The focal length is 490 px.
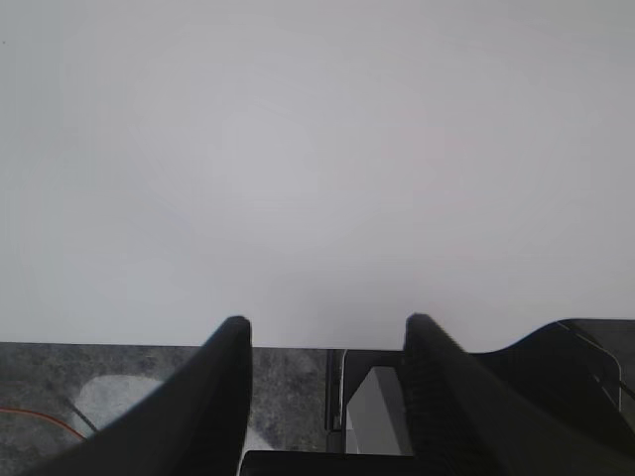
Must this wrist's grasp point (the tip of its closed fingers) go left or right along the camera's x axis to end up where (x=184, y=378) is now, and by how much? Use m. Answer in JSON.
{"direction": "left", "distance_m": 0.027}

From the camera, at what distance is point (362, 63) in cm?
32.5

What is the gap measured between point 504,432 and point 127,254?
296 mm

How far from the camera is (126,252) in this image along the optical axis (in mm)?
324

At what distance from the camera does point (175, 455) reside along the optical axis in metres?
0.064

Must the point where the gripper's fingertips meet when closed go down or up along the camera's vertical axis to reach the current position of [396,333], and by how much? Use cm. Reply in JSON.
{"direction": "down", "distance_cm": 3.8}

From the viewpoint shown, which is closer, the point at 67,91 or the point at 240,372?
the point at 240,372

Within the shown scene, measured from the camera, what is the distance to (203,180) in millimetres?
324

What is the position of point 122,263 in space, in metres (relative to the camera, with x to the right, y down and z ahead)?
(-0.129, 0.027, 0.324)

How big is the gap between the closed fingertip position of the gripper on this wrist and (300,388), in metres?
1.026

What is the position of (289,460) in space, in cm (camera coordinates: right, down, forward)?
(-2.0, 16.8, 34.6)

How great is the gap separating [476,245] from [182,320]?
20.0 centimetres

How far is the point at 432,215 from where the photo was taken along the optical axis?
324 millimetres

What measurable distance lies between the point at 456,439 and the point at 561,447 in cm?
1.9

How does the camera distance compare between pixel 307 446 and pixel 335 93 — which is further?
pixel 307 446

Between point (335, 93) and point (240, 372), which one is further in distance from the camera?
point (335, 93)

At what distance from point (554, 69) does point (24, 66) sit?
350mm

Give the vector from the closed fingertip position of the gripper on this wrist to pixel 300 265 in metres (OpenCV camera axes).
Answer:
(-0.014, -0.007, 0.204)

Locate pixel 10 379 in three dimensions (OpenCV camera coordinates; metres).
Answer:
(-0.685, 0.351, 1.099)

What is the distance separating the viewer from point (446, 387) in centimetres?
8.7

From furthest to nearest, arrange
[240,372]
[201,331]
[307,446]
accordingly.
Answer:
1. [307,446]
2. [201,331]
3. [240,372]

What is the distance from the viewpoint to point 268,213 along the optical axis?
324 millimetres

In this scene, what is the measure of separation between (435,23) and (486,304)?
0.619 feet

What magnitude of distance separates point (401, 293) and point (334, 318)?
0.154 feet

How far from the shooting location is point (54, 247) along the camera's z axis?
0.324 metres

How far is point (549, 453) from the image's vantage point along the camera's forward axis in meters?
0.065

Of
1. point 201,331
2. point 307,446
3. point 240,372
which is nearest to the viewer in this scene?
point 240,372
